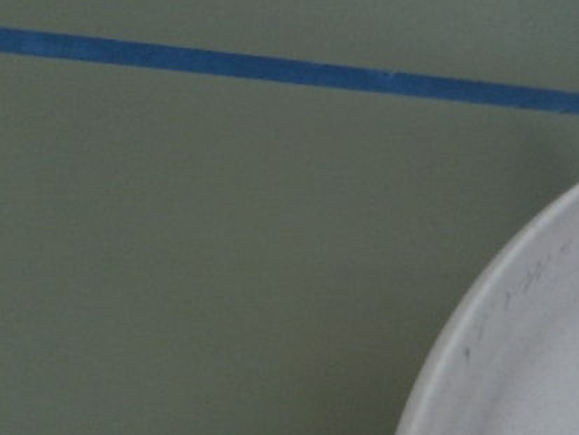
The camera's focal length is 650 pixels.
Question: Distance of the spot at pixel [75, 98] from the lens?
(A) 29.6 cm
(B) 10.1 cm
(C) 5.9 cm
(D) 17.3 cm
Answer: A

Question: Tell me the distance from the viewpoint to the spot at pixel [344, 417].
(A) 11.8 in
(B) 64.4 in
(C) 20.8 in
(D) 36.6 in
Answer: A

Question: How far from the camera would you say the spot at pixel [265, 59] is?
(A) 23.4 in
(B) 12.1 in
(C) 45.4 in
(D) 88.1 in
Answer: B

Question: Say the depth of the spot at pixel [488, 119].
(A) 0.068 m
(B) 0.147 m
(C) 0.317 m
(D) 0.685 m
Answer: C

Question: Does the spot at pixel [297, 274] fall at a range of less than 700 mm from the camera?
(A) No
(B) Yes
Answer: B

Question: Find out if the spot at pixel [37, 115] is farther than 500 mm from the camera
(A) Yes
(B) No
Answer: B

